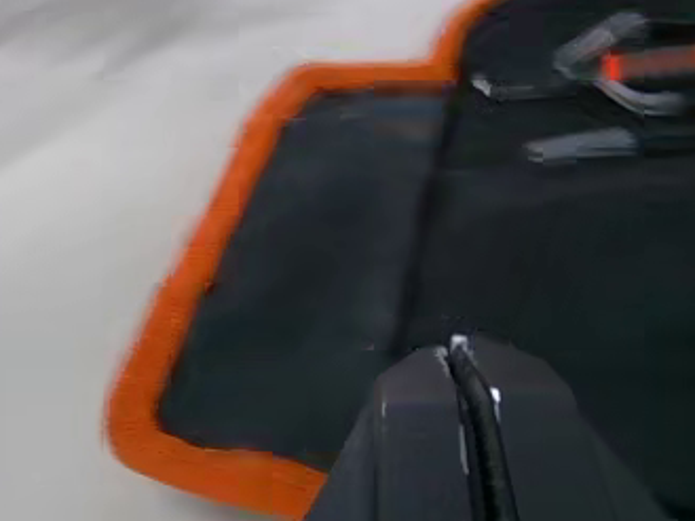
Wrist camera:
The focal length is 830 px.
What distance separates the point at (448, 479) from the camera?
Roughly 66mm from the viewpoint.

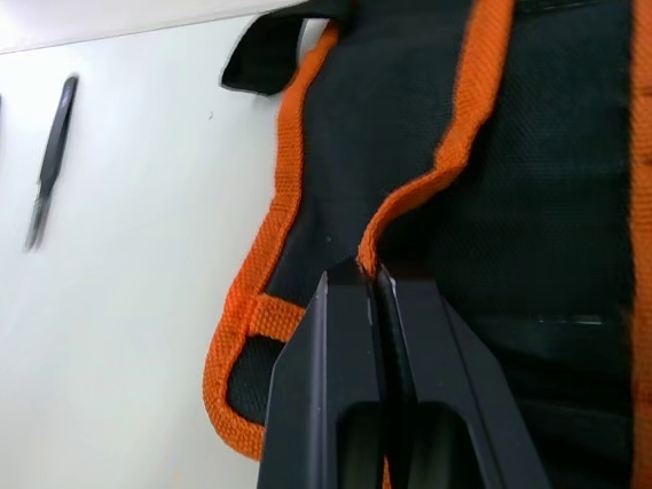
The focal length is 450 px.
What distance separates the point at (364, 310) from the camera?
Roughly 71mm from the viewpoint.

